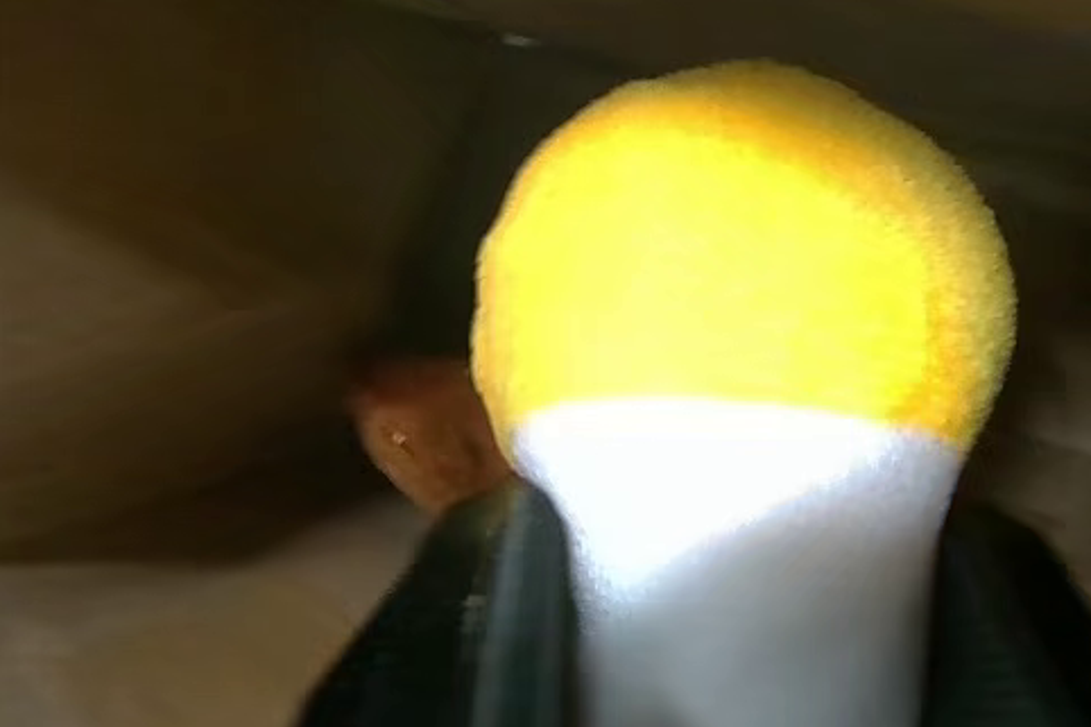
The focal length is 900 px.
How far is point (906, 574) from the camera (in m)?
0.077
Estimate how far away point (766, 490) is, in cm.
7.2
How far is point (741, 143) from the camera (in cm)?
7.4
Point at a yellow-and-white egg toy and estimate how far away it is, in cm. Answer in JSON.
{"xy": [745, 315], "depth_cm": 7.2}
